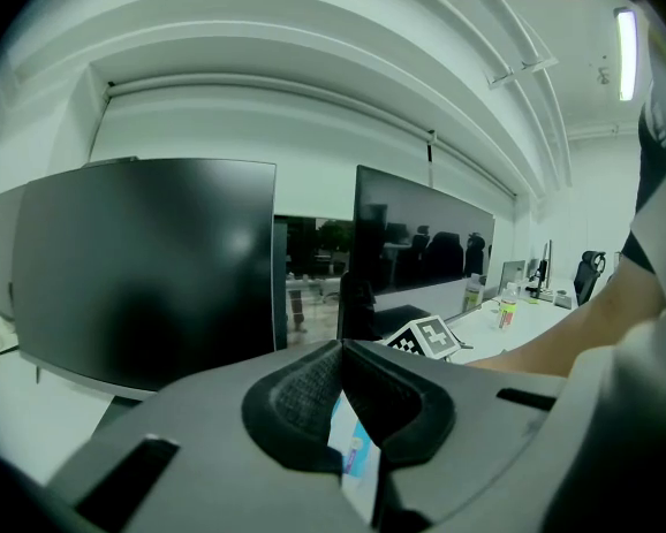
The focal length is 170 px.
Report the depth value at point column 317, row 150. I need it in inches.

25.5in

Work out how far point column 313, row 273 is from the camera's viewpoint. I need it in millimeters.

761mm

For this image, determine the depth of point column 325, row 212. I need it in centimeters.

70.6cm

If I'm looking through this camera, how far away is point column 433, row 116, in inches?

26.6in

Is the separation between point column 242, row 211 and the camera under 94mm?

No

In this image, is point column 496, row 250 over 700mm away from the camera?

Yes

